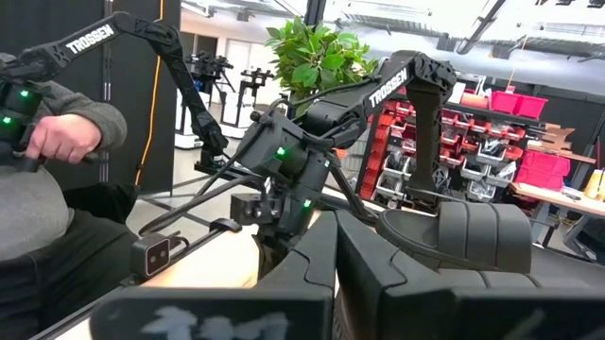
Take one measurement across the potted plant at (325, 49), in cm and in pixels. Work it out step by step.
Real span ≈ 16.1 cm
Opposite edges: (276, 64), (358, 40)
Span in the image = √((358 − 276)² + (64 − 40)²) = 85 px
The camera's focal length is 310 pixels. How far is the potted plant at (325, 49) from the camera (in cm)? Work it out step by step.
Depth = focal length × real span ÷ span in the image = 310 × 16.1 ÷ 85 = 58.7 cm
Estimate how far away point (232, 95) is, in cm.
352.3
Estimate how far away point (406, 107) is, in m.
2.017
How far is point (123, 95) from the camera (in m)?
1.843
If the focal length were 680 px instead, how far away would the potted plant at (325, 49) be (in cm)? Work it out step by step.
Depth = focal length × real span ÷ span in the image = 680 × 16.1 ÷ 85 = 128.8 cm
